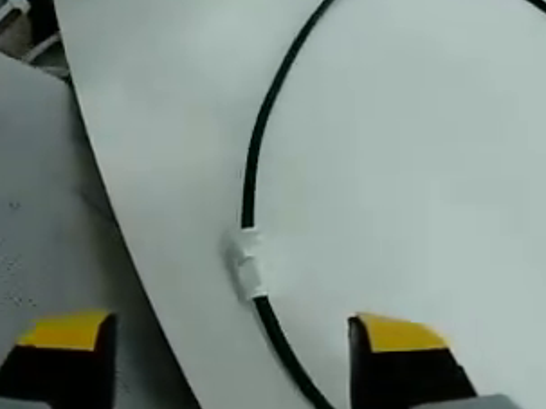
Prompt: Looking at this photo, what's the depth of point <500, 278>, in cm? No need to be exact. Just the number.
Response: 15

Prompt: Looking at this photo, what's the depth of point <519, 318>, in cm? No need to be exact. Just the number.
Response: 14

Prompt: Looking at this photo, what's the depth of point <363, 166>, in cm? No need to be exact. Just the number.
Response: 19

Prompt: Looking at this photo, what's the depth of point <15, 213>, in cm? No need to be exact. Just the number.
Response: 19

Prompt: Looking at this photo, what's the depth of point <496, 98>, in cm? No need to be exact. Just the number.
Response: 19

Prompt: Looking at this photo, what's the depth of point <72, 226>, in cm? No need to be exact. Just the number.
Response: 22

